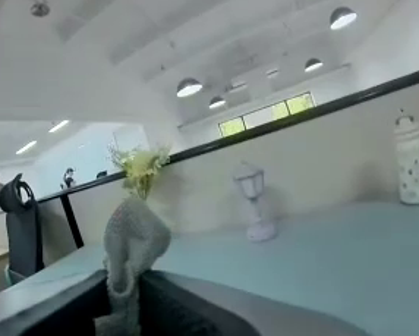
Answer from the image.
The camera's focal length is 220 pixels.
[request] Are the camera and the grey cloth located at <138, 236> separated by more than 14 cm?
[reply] No
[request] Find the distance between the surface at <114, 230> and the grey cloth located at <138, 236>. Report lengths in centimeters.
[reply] 1.2 cm
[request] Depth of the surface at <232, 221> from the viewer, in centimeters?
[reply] 68.7 cm
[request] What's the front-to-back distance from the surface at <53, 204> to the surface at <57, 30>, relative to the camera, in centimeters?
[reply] 173.5 cm
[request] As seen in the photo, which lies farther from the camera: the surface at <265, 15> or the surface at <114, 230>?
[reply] The surface at <265, 15>
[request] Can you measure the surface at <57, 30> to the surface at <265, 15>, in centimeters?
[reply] 435.8 cm
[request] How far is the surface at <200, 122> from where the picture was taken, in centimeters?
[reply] 658.2 cm
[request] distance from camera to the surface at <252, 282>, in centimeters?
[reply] 39.6 cm
